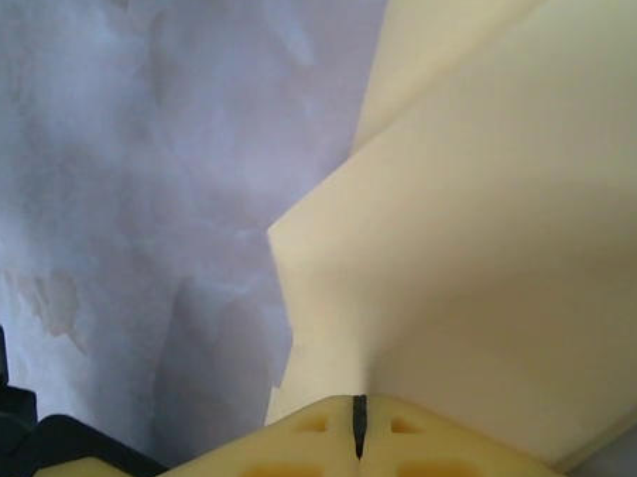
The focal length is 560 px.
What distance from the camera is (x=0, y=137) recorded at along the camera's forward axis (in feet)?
0.74

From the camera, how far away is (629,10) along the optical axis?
0.199 ft

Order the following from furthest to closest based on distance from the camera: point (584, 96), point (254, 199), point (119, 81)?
point (119, 81), point (254, 199), point (584, 96)

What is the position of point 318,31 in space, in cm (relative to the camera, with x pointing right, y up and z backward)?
(0.0, 3.6, -9.6)

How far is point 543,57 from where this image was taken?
6.9 cm

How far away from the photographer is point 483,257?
3.03 inches

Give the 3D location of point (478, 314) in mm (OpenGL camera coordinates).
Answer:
(23, -11, -78)

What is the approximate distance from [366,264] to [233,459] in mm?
36

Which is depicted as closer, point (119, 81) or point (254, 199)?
point (254, 199)

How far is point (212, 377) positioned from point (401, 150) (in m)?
0.08

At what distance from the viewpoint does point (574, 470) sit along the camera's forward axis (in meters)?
0.07

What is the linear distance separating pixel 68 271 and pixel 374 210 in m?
0.14

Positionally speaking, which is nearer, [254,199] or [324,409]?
[324,409]

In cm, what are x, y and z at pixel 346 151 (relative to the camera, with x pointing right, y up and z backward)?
(0.5, 1.5, -9.5)

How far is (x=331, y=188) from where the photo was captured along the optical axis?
0.10m

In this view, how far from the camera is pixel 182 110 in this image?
0.13 metres

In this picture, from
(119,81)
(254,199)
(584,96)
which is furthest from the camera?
(119,81)

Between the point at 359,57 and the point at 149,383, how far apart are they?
11.1 cm

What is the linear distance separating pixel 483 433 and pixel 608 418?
0.02 m

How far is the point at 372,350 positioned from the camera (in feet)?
0.30

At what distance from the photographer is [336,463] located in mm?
70

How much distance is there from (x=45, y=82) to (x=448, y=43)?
155mm

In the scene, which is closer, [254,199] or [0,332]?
[254,199]
